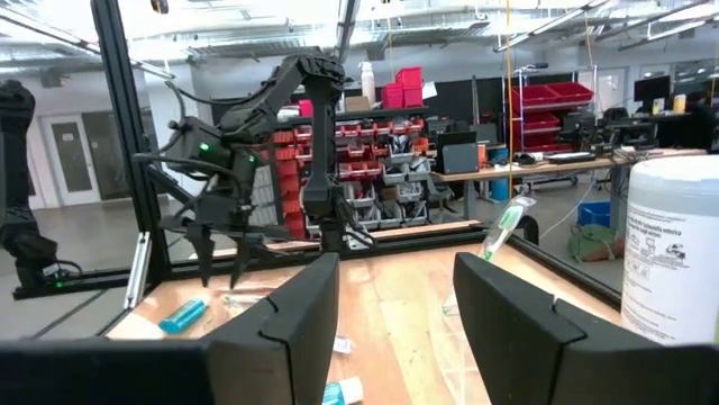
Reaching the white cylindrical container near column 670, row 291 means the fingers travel 22.5 cm right, 10.3 cm down and 13.8 cm forward.
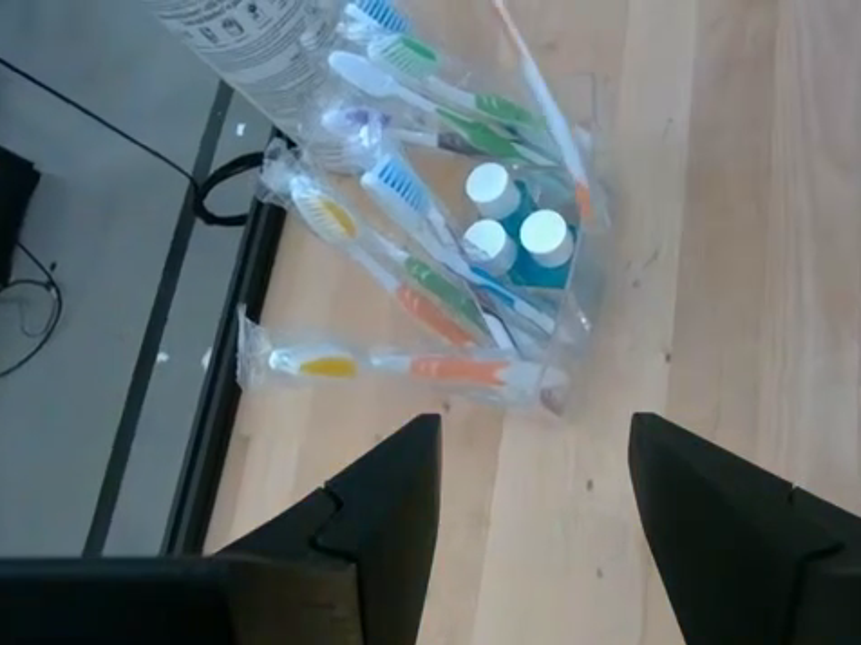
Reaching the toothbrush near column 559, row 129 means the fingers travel 3.4 cm right, 5.0 cm up and 24.9 cm forward.
